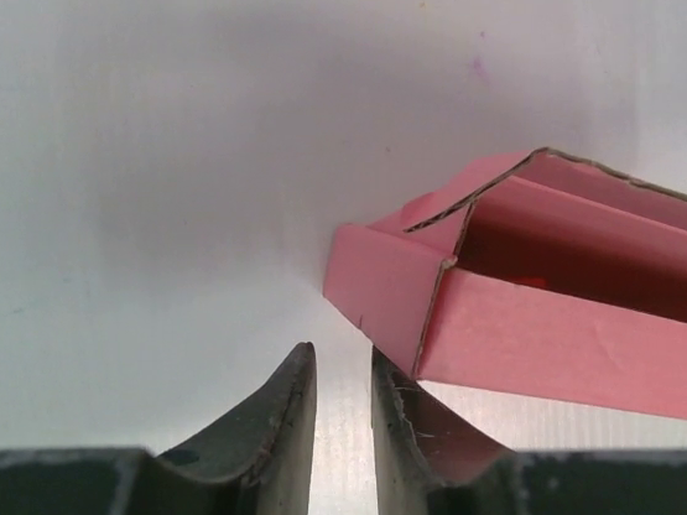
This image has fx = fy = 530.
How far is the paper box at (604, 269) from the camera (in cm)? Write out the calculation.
Actual size ≈ 5.1 cm
Endpoints: (584, 403), (619, 174)
Size in pixels = √((619 − 584)² + (403 − 174)²) = 232 px
Depth = focal length × actual size / size in pixels = 530 × 5.1 / 232 = 11.7 cm
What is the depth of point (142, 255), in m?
0.160
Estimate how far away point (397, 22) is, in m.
0.175
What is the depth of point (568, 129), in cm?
19.8
